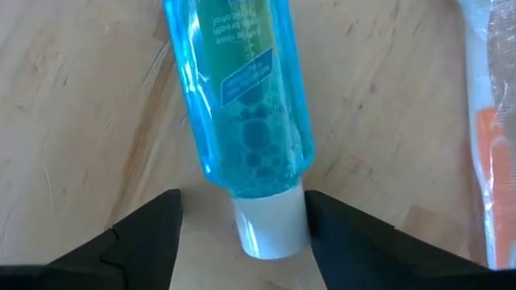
In the wrist camera view, aligning the jaws with the blue tube at (243, 96) takes a move of 0.2 centimetres to the left and 3.9 centimetres up.
I need to move sideways to line up with the wrapped toothbrush at (491, 124), and the move is 10.0 centimetres to the right.
The gripper's remaining advance to be level with the wrapped toothbrush at (491, 124) is 2.2 centimetres.
